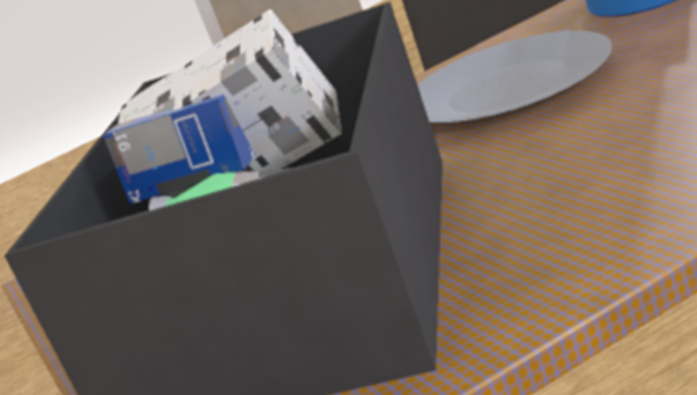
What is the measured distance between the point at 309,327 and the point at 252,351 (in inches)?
1.83

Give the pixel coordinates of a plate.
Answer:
(512, 75)

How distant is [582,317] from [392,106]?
0.776ft

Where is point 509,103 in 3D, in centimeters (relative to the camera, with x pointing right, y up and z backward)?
(17.1, 10.0, -117.1)

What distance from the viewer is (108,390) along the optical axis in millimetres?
784

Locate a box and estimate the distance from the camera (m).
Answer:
[177,148], 0.860 m

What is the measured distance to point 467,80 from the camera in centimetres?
128.3

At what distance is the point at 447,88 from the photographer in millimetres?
1272

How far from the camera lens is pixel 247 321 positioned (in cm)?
74.8

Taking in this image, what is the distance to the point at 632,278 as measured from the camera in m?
0.775

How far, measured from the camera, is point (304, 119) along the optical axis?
2.893 feet

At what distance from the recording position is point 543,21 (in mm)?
1409

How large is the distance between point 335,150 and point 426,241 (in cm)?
25.9

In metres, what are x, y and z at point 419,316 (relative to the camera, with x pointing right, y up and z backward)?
(0.049, -0.082, -0.747)

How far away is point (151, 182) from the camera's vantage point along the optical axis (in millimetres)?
871

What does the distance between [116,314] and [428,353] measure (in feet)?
0.722
